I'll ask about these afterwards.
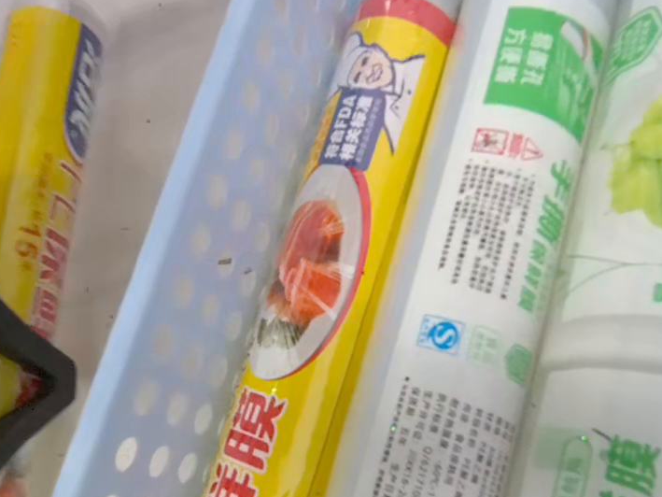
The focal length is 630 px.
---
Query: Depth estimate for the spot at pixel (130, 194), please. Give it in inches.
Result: About 11.2in
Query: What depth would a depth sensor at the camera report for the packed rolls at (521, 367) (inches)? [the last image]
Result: About 6.8in
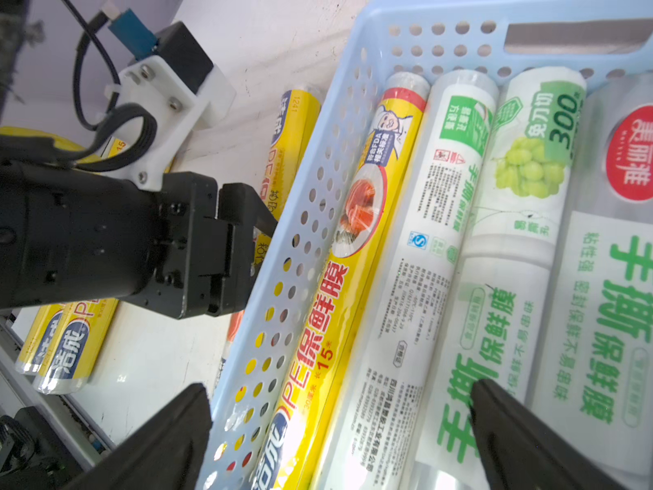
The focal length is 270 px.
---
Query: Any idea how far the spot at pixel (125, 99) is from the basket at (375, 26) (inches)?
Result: About 6.4in
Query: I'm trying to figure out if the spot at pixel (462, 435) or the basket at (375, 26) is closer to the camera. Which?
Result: The spot at pixel (462, 435)
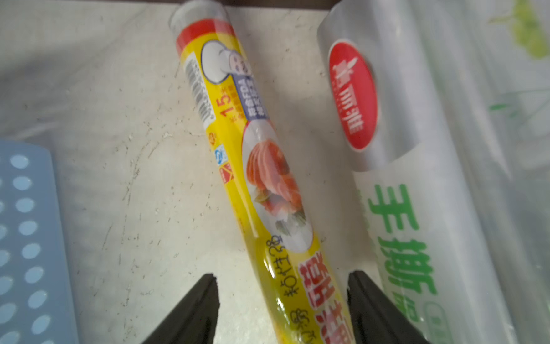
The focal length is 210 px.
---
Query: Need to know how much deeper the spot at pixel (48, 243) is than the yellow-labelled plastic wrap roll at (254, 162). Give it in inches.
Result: About 2.0in
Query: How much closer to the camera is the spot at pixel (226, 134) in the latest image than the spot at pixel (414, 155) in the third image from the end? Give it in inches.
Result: 3.8in
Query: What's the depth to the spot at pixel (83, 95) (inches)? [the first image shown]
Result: About 10.8in
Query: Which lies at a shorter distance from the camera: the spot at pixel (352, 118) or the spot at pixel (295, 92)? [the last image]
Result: The spot at pixel (352, 118)
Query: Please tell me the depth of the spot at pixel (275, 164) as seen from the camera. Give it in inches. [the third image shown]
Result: About 4.5in
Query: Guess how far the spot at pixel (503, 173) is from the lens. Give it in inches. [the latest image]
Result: About 3.4in
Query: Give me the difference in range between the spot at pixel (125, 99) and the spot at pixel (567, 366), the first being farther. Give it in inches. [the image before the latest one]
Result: About 1.1in
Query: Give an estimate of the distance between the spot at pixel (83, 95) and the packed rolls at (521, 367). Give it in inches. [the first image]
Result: About 8.2in
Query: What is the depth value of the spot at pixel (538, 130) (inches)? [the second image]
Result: About 6.1in
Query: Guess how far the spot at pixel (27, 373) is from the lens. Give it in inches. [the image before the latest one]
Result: About 11.4in
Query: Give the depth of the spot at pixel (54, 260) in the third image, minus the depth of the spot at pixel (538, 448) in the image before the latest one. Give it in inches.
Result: 4.0in
